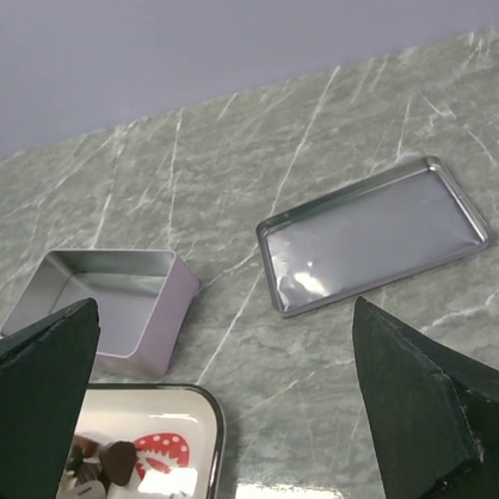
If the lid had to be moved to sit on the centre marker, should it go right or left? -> left
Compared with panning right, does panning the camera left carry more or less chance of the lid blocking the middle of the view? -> less
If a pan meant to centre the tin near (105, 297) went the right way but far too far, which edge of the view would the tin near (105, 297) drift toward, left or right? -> right
